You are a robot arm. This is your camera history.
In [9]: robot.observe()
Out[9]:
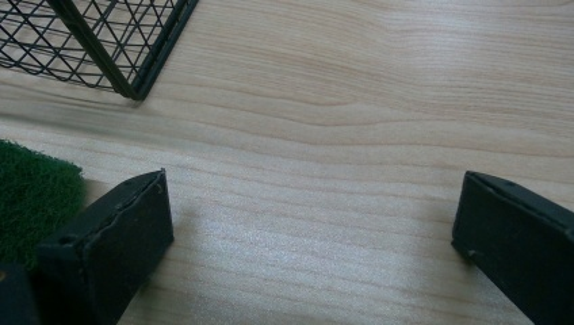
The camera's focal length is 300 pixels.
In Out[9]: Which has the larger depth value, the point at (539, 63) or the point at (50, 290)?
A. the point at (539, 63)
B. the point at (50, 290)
A
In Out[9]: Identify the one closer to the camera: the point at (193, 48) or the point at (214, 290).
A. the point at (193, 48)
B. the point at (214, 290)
B
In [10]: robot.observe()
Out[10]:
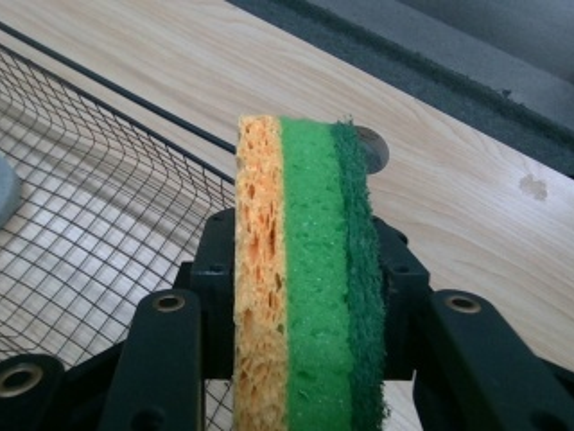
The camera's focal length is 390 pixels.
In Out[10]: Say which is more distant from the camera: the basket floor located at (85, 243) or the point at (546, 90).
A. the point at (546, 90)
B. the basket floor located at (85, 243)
A
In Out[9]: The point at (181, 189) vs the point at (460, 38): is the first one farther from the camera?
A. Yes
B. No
B
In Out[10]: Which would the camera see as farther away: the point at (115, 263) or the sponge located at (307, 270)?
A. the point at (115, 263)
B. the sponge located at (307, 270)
A
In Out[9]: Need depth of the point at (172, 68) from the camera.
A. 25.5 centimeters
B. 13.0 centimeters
B
